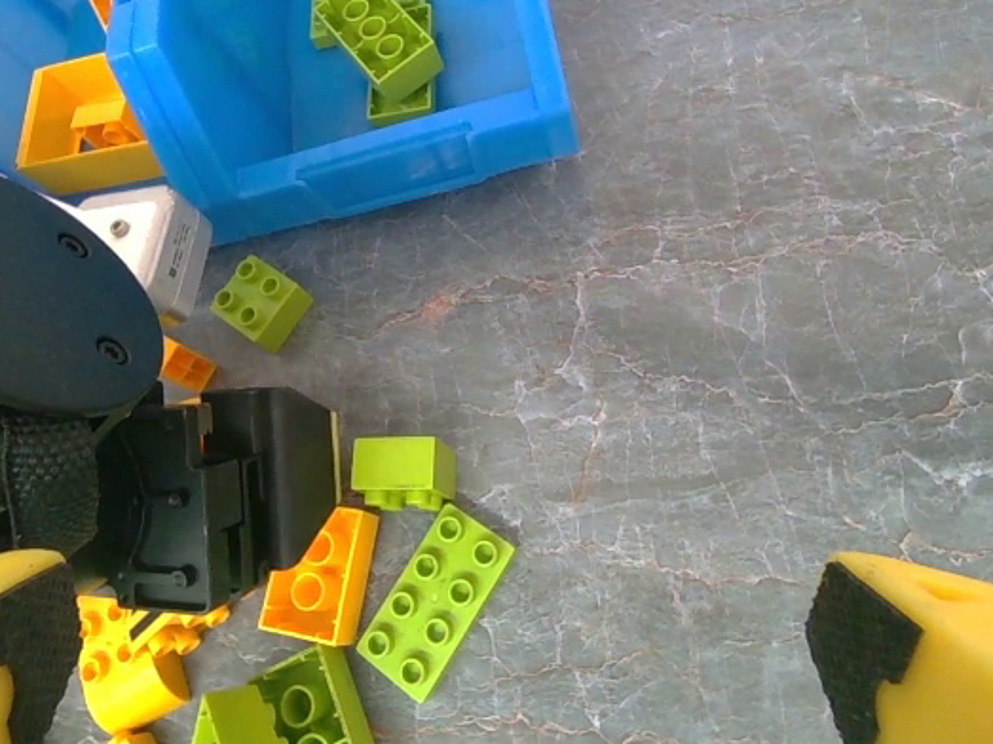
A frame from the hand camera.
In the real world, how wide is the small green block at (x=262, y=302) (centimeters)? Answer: I'd say 4 cm.
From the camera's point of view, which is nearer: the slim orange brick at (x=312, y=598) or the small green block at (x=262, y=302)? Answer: Pretty sure it's the slim orange brick.
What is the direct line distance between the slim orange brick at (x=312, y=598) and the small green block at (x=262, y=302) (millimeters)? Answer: 127 mm or so.
